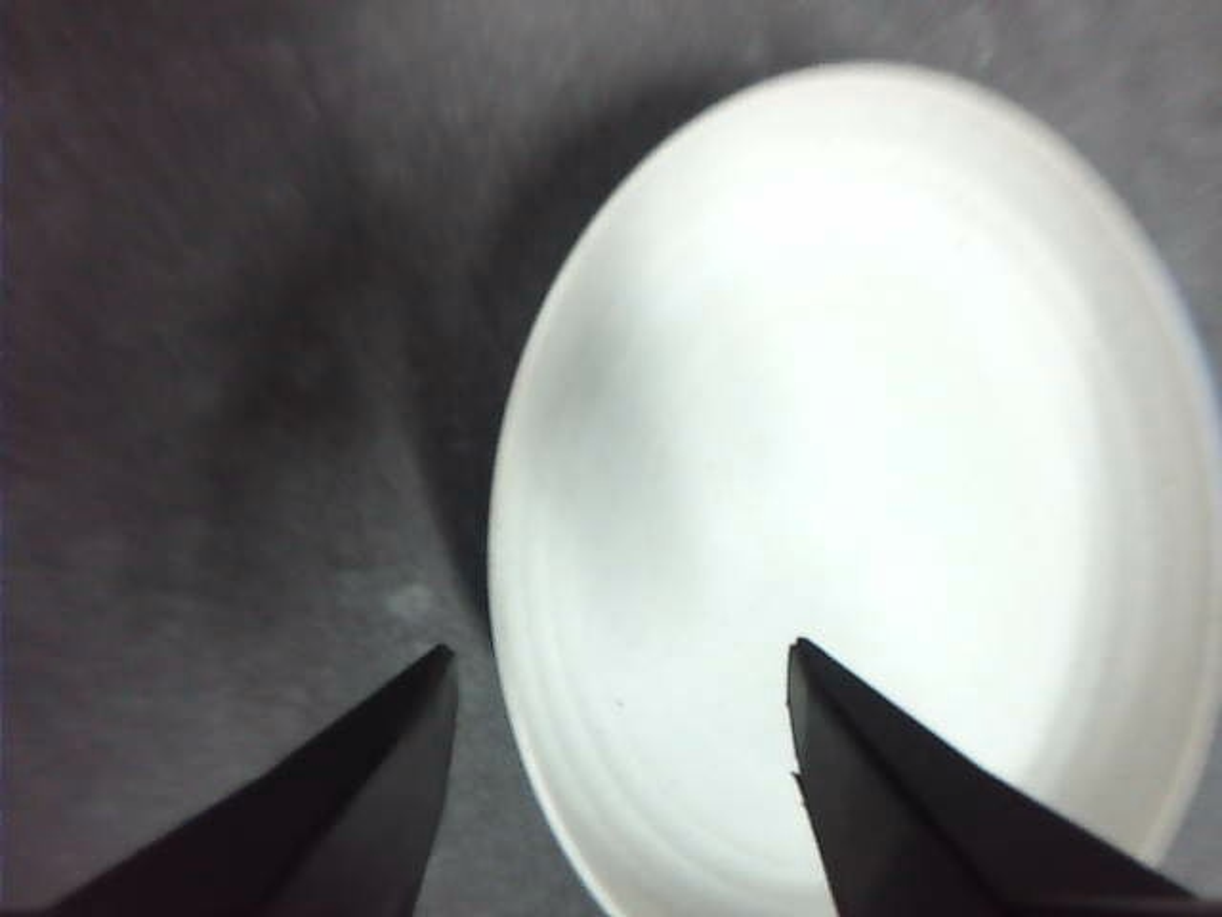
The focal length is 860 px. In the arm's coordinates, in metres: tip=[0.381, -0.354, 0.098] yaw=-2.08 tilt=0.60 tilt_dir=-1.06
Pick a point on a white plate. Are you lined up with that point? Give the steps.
White plate: at (863, 392)
Where the gripper would land if lowered vertically: (542, 644)
Error right in the image ≈ 0.085 m
Error up in the image ≈ 0.059 m
Image right, in the arm's axes = (cos(yaw), sin(yaw)) = (cos(-2.08), sin(-2.08)) = (-0.487, -0.873)
Image up, in the arm's axes = (-sin(yaw), cos(yaw)) = (0.873, -0.487)
Move = error right · image right + error up · image up = 0.085 · (-0.487, -0.873) + 0.059 · (0.873, -0.487) = (0.010, -0.103) m
Target = tip + move = (0.381, -0.354) + (0.010, -0.103) = (0.391, -0.457) m
Length of the move = √(0.010² + (-0.103)²) = 0.103 m
Lined up (within 0.02 m)? 0.103 ≥ 0.02, so no
